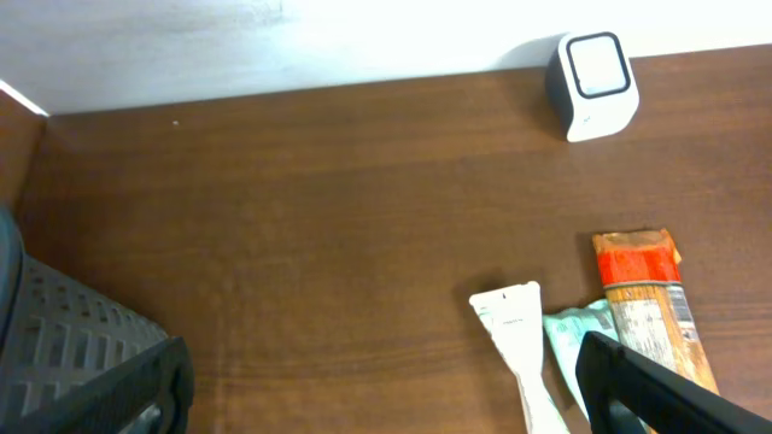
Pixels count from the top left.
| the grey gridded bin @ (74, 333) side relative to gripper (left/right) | Left |
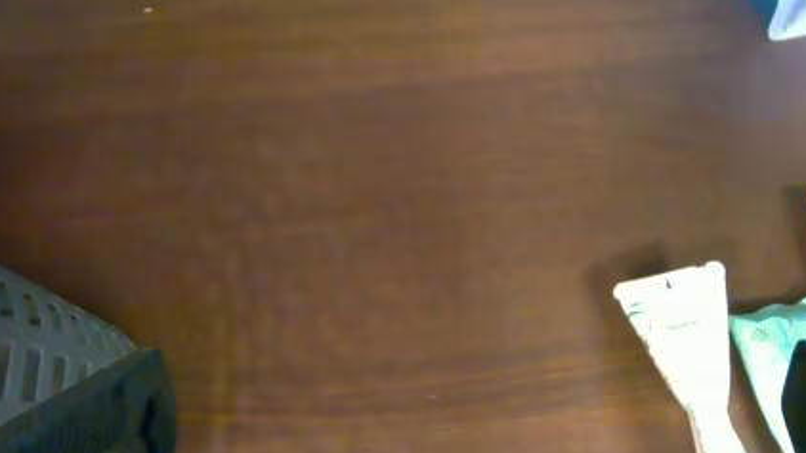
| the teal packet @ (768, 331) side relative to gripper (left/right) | Right |
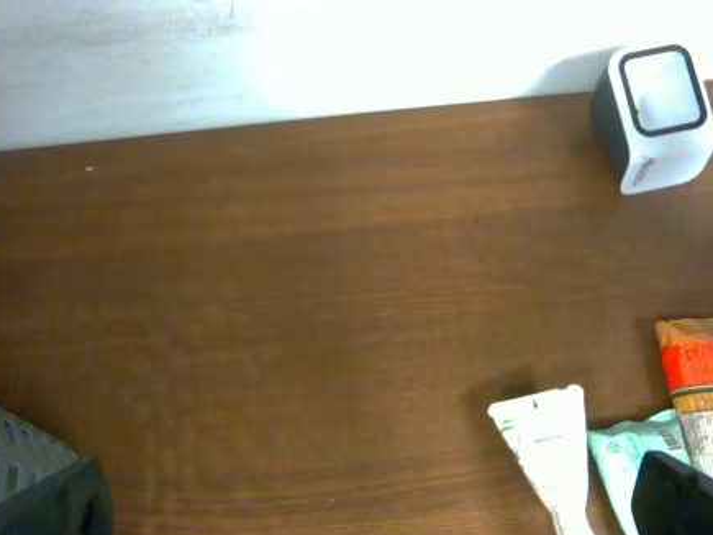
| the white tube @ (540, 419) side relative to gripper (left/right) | Right |
